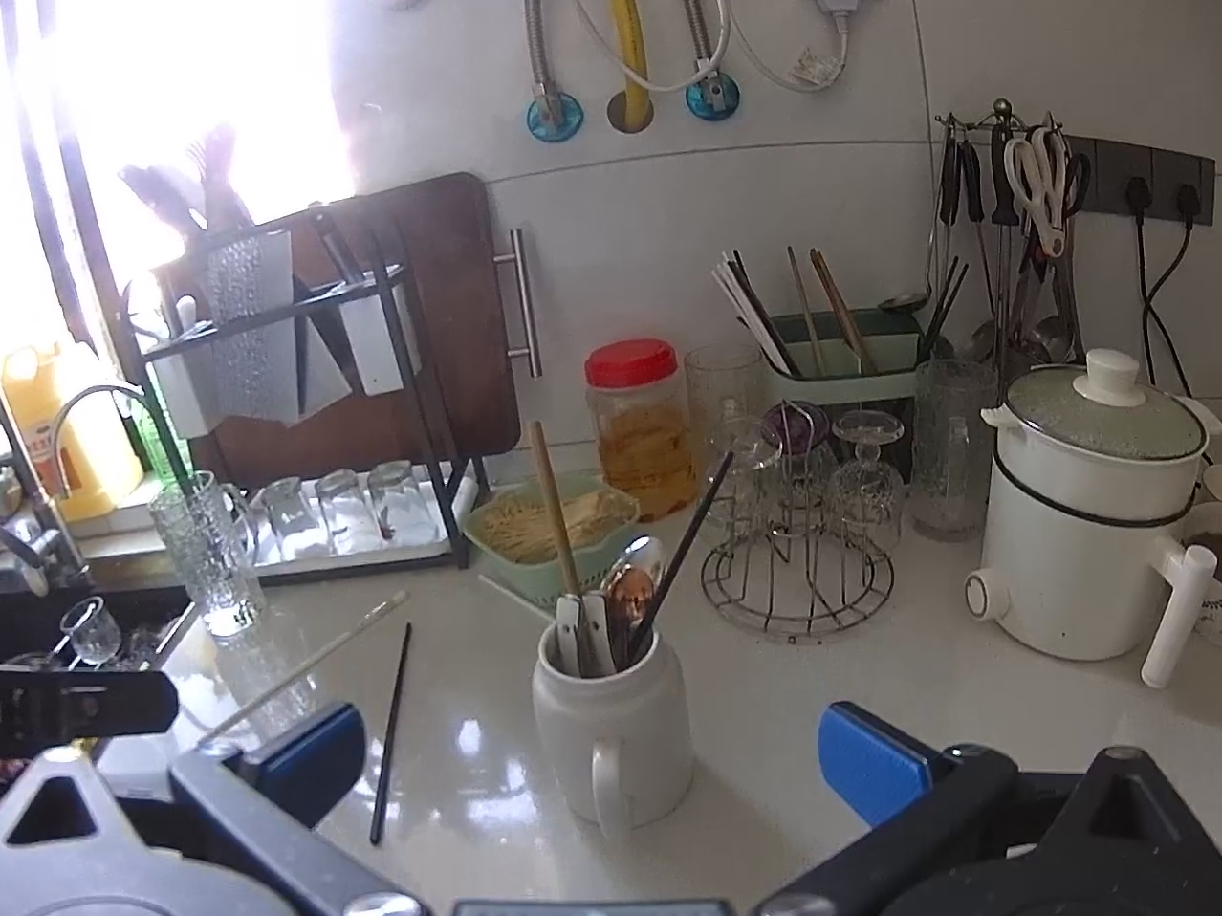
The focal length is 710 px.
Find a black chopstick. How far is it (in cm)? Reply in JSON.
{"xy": [381, 791], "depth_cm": 46.8}
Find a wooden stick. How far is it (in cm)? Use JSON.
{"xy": [818, 260], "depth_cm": 58.9}
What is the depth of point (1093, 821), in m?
0.067
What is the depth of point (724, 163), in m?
0.624
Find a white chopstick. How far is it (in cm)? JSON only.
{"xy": [377, 614], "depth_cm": 65.6}
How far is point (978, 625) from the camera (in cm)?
50.9
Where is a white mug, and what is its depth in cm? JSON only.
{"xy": [616, 739], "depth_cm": 37.1}
